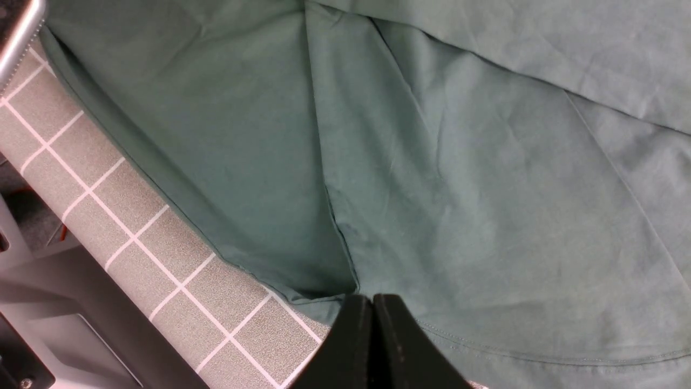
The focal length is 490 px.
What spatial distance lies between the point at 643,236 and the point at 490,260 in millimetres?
103

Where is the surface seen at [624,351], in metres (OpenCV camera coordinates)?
(0.178, 0.098, 0.326)

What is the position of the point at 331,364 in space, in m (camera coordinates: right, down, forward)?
(-0.004, 0.027, 0.083)

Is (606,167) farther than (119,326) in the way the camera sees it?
No

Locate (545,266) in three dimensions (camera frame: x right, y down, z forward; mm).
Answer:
(128, 43, 331)

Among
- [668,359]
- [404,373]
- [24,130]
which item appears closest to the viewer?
[404,373]

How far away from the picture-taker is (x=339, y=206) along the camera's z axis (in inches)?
13.31

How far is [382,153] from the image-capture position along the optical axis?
34.1cm

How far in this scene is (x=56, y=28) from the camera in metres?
0.362

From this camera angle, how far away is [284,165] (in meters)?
0.346

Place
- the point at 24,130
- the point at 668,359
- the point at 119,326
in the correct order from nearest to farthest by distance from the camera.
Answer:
the point at 668,359, the point at 24,130, the point at 119,326

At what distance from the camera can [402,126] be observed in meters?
0.342

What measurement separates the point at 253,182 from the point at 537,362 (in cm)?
22.8

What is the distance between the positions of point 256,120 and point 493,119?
167 mm

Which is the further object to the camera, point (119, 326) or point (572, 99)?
point (119, 326)

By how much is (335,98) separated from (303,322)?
15.8cm

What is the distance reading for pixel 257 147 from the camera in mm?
348

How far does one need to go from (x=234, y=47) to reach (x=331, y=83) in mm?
77

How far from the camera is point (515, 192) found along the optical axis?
336mm

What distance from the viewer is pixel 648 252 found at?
328 millimetres

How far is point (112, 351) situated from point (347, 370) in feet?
1.812

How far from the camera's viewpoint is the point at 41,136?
1.166ft

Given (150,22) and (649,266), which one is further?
(150,22)
